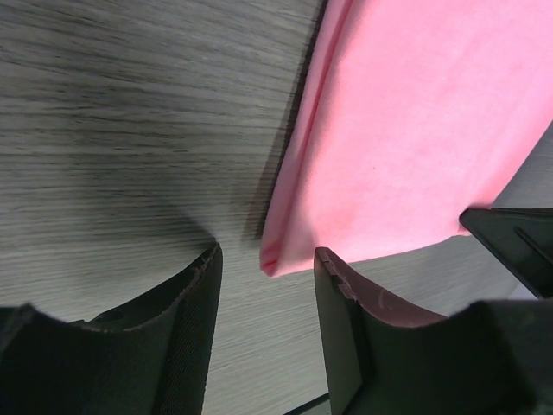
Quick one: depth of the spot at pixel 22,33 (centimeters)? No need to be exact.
about 8 centimeters
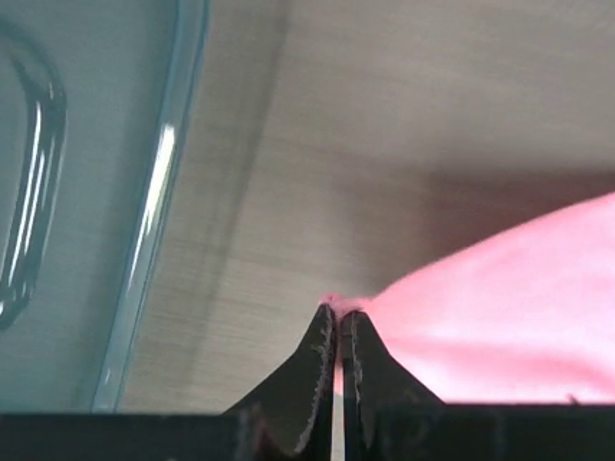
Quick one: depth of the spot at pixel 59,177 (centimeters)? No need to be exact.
about 32 centimeters
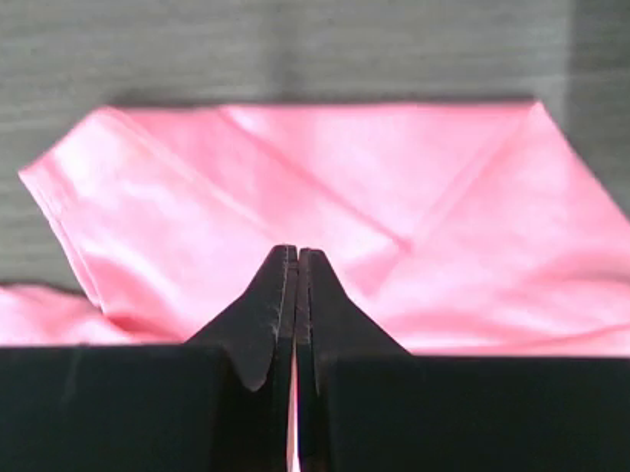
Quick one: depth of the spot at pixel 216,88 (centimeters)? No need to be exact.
about 21 centimeters
